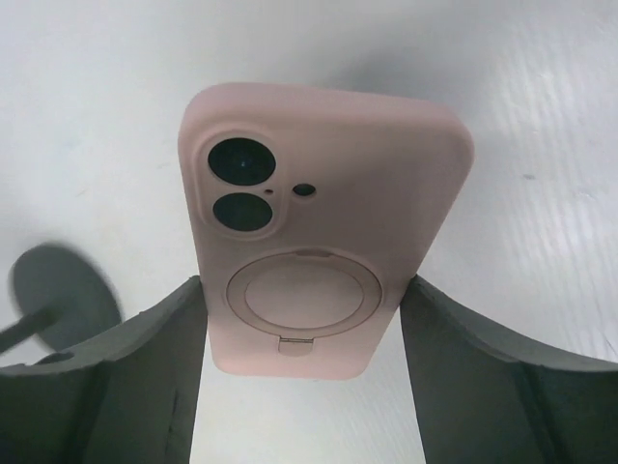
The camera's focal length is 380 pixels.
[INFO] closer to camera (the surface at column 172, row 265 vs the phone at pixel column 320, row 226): The phone at pixel column 320, row 226
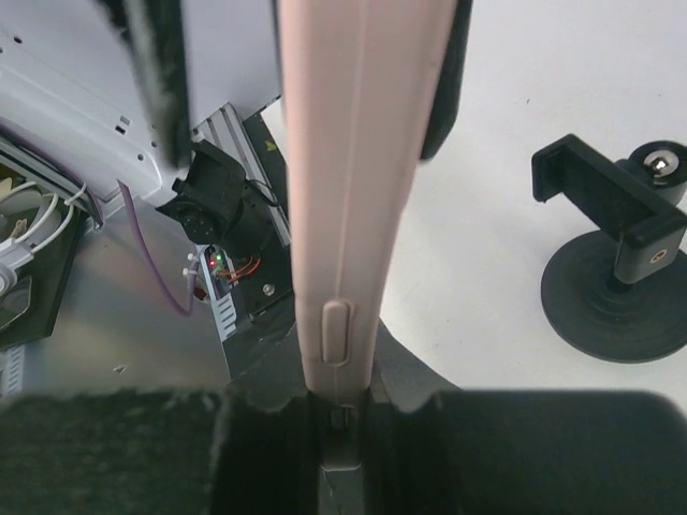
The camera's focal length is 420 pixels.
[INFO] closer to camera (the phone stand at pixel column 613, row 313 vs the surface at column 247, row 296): The phone stand at pixel column 613, row 313
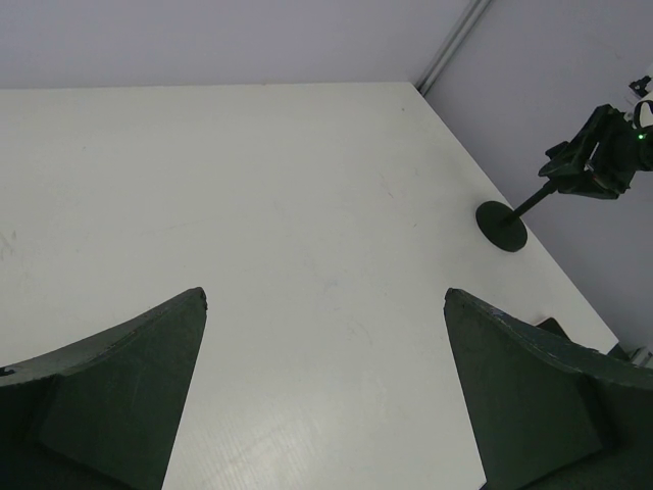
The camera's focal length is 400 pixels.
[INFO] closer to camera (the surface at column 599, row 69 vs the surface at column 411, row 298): The surface at column 411, row 298
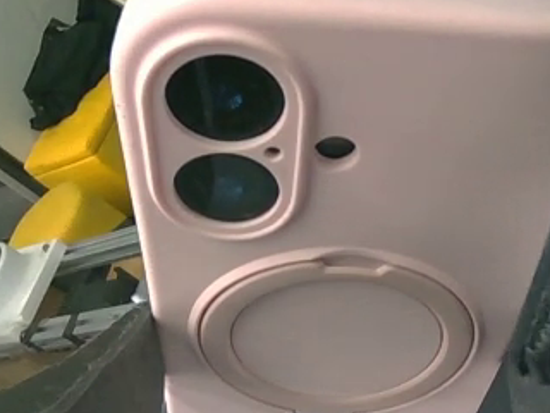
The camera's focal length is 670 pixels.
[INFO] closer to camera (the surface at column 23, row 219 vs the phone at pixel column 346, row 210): The phone at pixel column 346, row 210
